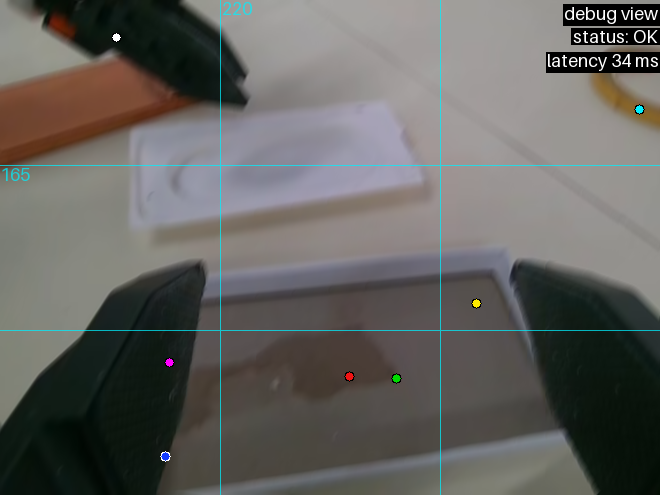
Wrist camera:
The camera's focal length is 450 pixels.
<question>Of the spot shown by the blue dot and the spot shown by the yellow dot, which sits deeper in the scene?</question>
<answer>The spot shown by the yellow dot.</answer>
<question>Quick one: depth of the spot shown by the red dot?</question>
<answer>7.7 inches.</answer>
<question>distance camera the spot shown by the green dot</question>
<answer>7.7 inches.</answer>
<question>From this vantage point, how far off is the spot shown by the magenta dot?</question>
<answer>3.1 inches.</answer>
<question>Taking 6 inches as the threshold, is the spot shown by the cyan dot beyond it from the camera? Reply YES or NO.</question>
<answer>YES.</answer>
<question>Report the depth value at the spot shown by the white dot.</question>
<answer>8.8 inches.</answer>
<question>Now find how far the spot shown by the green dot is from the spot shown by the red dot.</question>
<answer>0.8 inches.</answer>
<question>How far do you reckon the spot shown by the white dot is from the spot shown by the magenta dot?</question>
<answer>8.2 inches.</answer>
